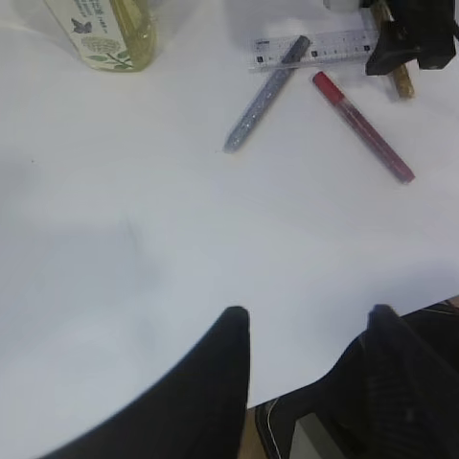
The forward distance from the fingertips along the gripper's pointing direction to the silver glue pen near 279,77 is 340 millimeters.
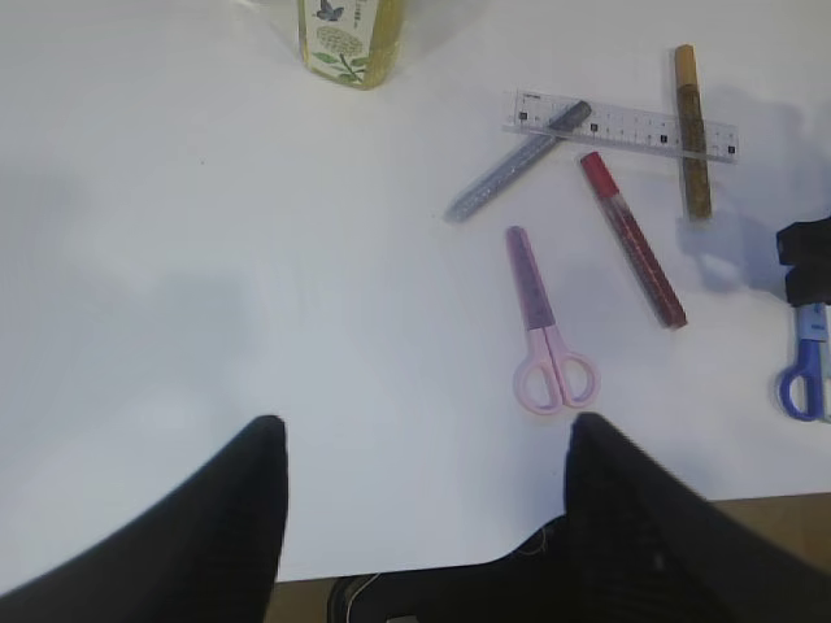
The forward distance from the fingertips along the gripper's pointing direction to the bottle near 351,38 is 299 millimeters.
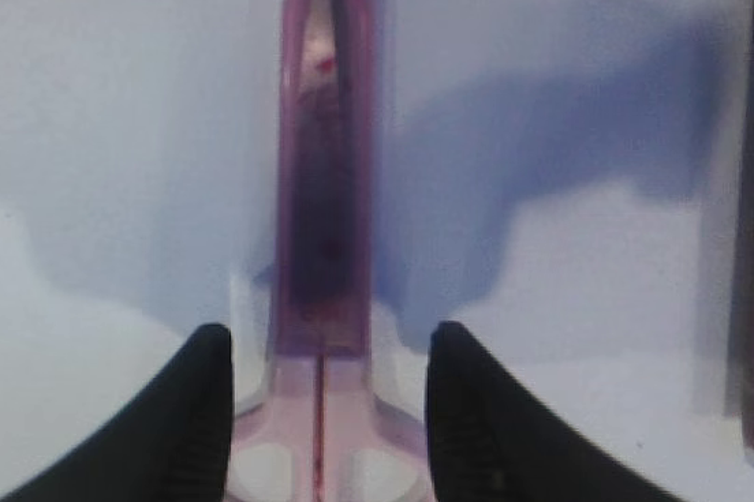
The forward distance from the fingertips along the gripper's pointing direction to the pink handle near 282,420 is 11 millimeters.
